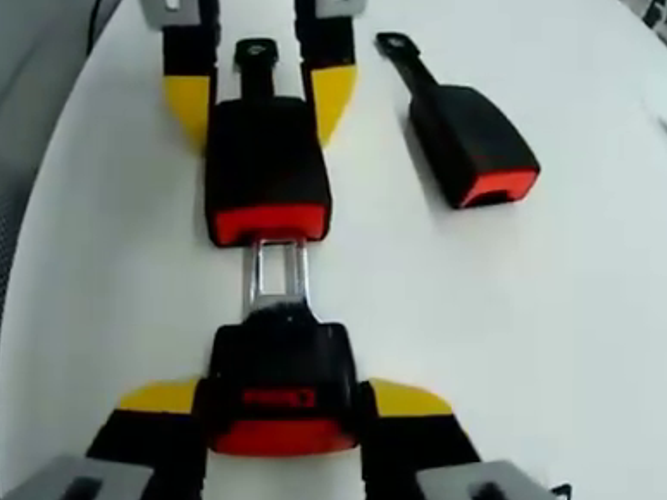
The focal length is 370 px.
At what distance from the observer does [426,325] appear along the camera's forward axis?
0.15 m

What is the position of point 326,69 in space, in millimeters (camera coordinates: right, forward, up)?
(-1, 140, 75)

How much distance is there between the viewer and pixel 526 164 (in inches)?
6.04

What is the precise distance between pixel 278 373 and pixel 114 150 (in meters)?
0.14

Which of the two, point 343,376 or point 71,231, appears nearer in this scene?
point 343,376

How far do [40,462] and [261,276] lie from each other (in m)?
0.13

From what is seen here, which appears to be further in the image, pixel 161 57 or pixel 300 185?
pixel 161 57

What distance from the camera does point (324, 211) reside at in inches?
5.43

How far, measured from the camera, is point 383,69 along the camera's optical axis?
21.8cm

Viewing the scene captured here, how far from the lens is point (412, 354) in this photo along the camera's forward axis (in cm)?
14.0

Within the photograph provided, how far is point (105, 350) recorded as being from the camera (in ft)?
0.40

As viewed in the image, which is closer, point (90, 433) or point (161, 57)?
point (90, 433)

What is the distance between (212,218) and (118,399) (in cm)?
8.1

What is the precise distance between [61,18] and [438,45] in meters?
0.33

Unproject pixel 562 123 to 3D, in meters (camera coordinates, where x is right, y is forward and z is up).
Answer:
(0.182, 0.229, 0.090)

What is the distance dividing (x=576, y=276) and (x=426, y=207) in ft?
0.32

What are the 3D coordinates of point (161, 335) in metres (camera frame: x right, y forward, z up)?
(-0.066, 0.128, -0.034)

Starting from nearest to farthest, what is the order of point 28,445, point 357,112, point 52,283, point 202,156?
1. point 28,445
2. point 52,283
3. point 202,156
4. point 357,112

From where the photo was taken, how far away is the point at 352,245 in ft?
0.52

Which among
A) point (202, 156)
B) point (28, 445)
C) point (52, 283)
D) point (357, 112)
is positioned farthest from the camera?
point (357, 112)

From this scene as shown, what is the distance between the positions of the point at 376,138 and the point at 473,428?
0.485ft

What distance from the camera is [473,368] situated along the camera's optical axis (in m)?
0.14

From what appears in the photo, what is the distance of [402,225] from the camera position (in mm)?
166
